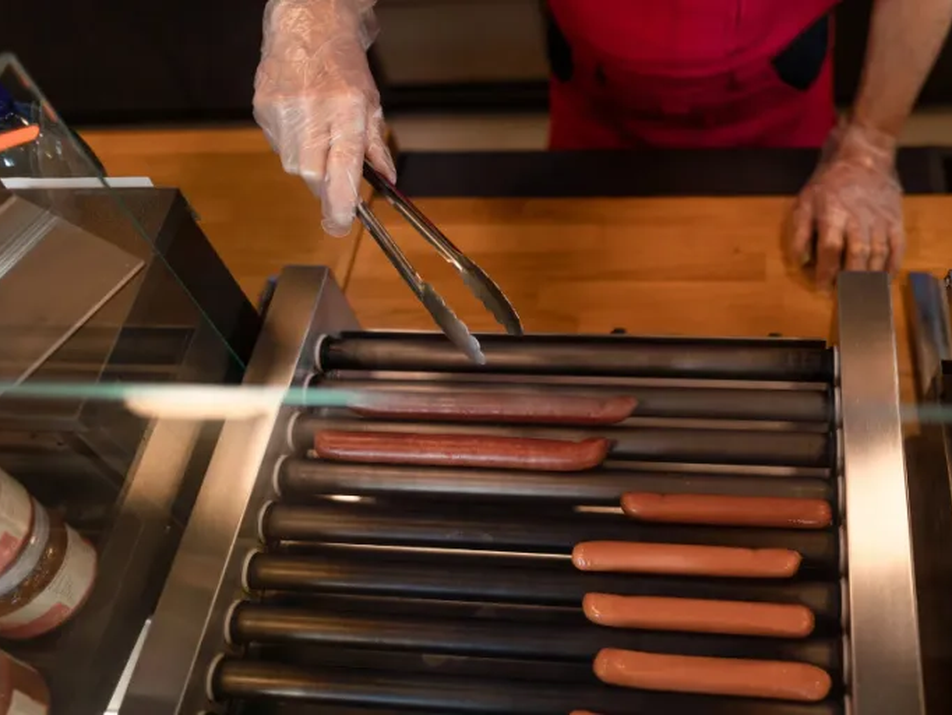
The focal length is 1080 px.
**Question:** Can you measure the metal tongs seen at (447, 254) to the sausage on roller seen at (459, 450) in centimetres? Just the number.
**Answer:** 13.0

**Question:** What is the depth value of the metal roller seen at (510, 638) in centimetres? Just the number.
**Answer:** 67.2

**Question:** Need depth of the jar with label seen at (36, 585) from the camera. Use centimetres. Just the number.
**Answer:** 67.6

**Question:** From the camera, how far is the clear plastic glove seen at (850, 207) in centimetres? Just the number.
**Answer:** 101.0

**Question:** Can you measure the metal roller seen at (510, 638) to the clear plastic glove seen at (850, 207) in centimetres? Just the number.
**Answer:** 54.1

